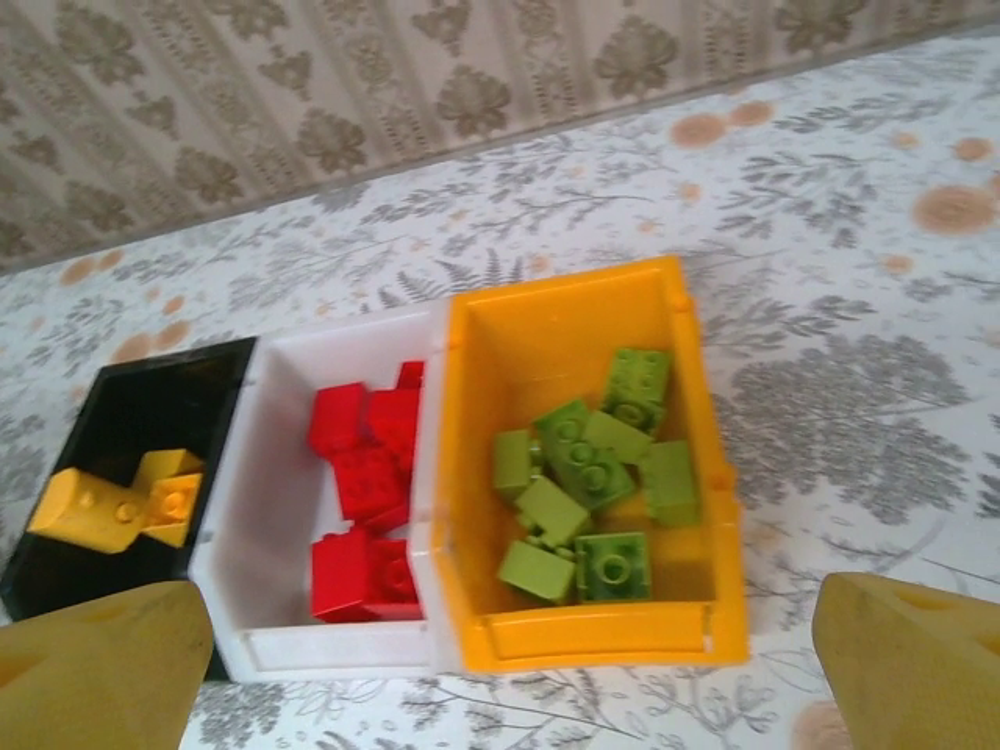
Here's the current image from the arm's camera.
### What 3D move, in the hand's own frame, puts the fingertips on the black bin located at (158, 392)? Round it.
22 cm to the left / 11 cm down / 28 cm forward

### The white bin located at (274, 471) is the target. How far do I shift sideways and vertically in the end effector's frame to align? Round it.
13 cm to the left / 12 cm down

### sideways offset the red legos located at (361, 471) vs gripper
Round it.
8 cm to the left

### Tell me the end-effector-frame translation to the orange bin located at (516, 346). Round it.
1 cm to the right / 6 cm down / 25 cm forward

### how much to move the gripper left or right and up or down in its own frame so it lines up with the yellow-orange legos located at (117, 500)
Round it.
22 cm to the left / 14 cm down

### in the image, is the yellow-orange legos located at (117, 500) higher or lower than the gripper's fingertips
higher

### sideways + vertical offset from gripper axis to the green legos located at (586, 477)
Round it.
4 cm to the right / 11 cm down

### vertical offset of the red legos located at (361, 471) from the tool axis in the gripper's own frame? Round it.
11 cm down

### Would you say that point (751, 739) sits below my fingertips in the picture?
yes

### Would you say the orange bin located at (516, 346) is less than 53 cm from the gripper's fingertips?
yes

